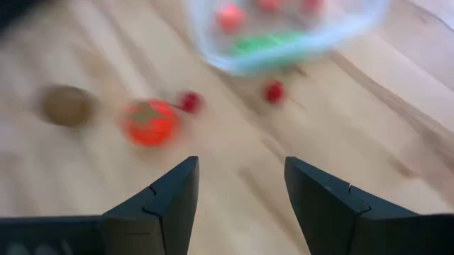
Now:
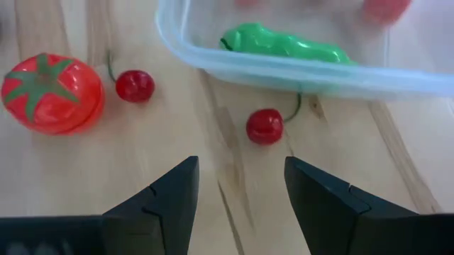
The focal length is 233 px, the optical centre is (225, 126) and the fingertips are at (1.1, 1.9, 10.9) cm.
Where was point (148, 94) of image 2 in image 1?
[200, 103]
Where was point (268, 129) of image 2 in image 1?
[279, 93]
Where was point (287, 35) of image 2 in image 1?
[267, 35]
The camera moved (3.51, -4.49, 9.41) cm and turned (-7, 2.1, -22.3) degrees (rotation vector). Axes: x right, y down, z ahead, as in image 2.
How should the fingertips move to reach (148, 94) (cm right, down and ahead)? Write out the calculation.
Match in image 1: (200, 103)
Lens distortion: small
Without the rotation = (200, 103) rotated by (7, -2.1, 22.3) degrees = (207, 65)
Disparity in x = 207 − 148 = 59 px
Pixels from centre = 207 − 225 = -18 px
Depth = (focal length × move right − pixels from centre × move ahead) / disparity = (233 × 3.51 − (-18) × 9.41) / 59 = (817.83 − (-169.38)) / 59 = 987.21 / 59 = 16.7 cm
Right of the camera = (x − centre x) × depth / focal length = (148 − 225) × 16.7 / 233 = -5.5 cm
Down from the camera = (y − centre y) × depth / focal length = (94 − 126) × 16.7 / 233 = -2.3 cm
Offset = (right, down, depth) − fingertips = (-5.5, -2.3, 16.7) − (1.1, 1.9, 10.9) = (-6.6, -4.2, 5.8) cm
Would the fingertips close on that exact spot? no
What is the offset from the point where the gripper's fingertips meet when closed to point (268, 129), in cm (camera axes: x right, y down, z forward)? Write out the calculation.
Match in image 1: (279, 93)
Lens distortion: small
Without the rotation = (279, 93) rotated by (7, -2.1, 22.3) degrees = (285, 86)
Disparity in y = 86 − 129 = -43 px
Pixels from centre = 86 − 126 = -40 px
Depth = (focal length × move down − pixels from centre × move ahead) / disparity = (233 × (-4.49) − (-40) × 9.41) / (-43) = (-1046.17 − (-376.4)) / (-43) = -669.77 / (-43) = 15.6 cm
Right of the camera = (x − centre x) × depth / focal length = (268 − 225) × 15.6 / 233 = 2.9 cm
Down from the camera = (y − centre y) × depth / focal length = (129 − 126) × 15.6 / 233 = 0.2 cm
Offset = (right, down, depth) − fingertips = (2.9, 0.2, 15.6) − (1.1, 1.9, 10.9) = (1.8, -1.7, 4.7) cm
Would the fingertips close on that exact spot? no
